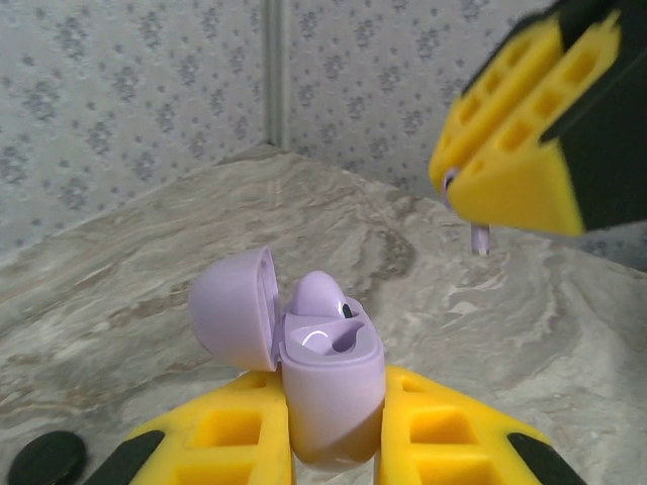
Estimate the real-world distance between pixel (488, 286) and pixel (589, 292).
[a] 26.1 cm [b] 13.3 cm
b
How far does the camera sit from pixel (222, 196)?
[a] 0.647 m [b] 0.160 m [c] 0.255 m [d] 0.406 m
a
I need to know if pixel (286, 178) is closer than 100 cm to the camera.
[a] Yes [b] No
a
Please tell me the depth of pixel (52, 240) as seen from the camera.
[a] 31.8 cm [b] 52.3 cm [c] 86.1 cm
b
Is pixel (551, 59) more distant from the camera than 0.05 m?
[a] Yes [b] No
a
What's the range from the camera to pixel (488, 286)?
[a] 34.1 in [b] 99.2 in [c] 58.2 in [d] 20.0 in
d
